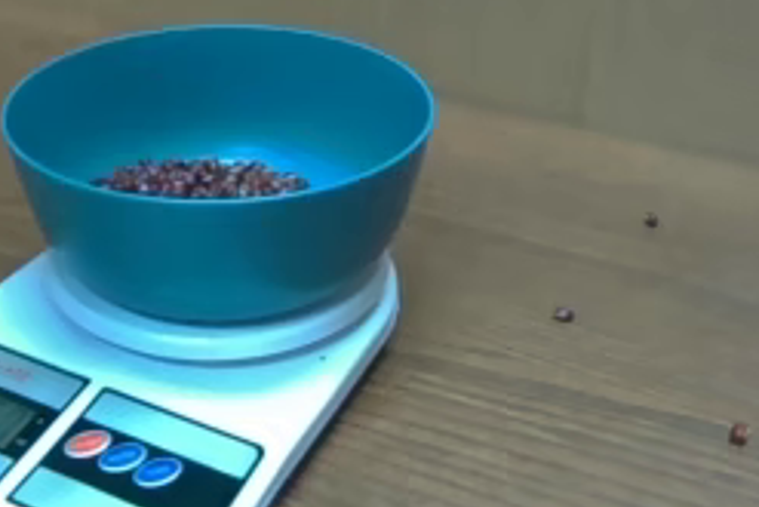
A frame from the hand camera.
Of the two, the scale at (96, 425) and the bowl at (299, 99), which one is farther back? Answer in a sentence.
The more distant is the bowl.
width of the bowl at (299, 99) (mm)? Answer in a sentence.
I'd estimate 138 mm.
